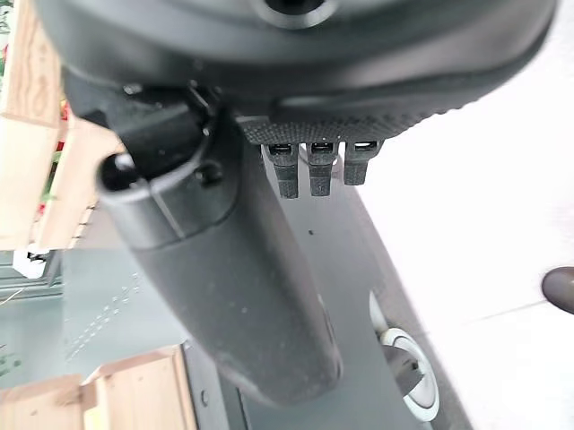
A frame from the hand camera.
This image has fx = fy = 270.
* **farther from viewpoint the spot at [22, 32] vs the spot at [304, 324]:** spot at [22, 32]
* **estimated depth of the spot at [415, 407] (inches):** 17.1
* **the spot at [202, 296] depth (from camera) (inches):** 2.6
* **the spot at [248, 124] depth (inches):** 2.7
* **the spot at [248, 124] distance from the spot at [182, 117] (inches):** 0.8
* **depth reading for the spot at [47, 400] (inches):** 7.9
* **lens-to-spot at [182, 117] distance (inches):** 2.0
